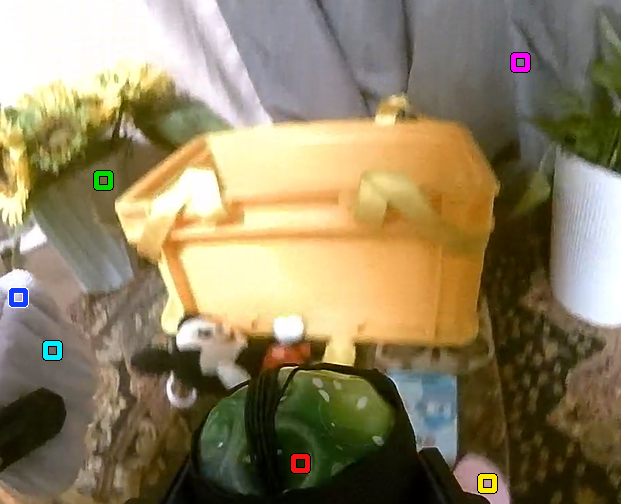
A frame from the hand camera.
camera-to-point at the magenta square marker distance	0.42 meters.
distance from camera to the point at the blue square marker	0.14 meters.
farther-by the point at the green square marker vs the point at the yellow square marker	0.22 meters.
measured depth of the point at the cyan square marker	0.13 meters.
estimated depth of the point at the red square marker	0.08 meters.
